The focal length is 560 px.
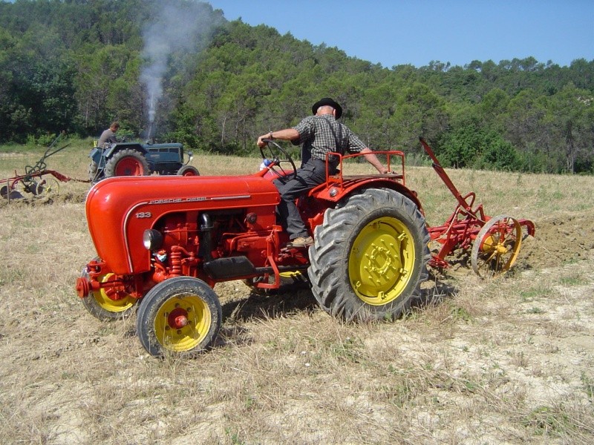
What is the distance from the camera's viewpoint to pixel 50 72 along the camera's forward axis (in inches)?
1633

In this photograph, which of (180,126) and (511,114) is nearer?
(180,126)

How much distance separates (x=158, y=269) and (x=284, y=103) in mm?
44782

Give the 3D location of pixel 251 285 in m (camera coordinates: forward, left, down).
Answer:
(5.50, 0.45, 0.62)

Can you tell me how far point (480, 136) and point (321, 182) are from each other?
38.9 m

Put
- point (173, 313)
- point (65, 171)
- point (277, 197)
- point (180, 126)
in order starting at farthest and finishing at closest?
point (180, 126) → point (65, 171) → point (277, 197) → point (173, 313)

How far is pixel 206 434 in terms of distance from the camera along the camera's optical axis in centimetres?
309

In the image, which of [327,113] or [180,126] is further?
[180,126]

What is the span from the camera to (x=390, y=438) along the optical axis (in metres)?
3.01

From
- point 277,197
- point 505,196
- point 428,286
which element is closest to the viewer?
point 277,197

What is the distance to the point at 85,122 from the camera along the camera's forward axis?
42969 mm

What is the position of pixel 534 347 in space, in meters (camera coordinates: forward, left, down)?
(4.25, -1.79, 0.94)

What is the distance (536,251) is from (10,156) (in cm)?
2860

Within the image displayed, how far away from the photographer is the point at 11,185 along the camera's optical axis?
1217 centimetres

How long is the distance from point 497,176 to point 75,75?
1472 inches

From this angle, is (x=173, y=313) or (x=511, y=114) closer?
(x=173, y=313)

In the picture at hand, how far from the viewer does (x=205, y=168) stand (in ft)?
68.9

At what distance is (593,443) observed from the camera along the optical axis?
290 cm

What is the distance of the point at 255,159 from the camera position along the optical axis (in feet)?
92.0

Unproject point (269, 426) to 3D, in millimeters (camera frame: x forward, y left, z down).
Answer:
(3148, 151, 1138)

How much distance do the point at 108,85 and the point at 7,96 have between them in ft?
28.1

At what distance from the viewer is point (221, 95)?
51.8m

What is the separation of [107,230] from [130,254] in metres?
0.25
